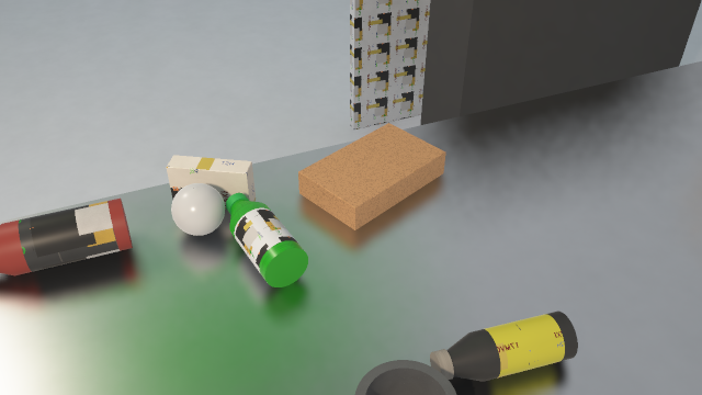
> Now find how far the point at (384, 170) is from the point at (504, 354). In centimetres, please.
33.2
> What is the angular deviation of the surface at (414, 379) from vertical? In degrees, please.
0
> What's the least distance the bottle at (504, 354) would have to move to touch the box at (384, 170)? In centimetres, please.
22.9
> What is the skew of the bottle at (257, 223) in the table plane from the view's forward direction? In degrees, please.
32
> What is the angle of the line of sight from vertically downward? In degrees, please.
52
